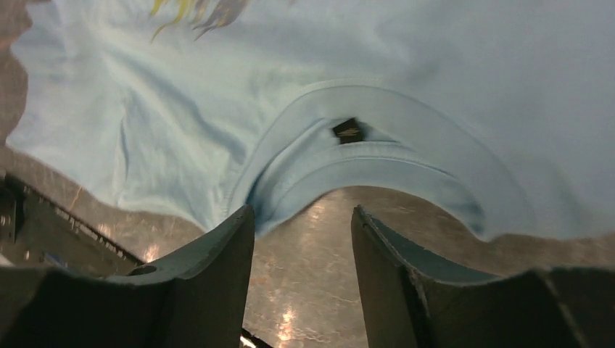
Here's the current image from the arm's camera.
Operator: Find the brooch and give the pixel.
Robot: not in this picture
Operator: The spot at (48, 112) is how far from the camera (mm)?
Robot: 338
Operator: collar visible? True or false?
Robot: true
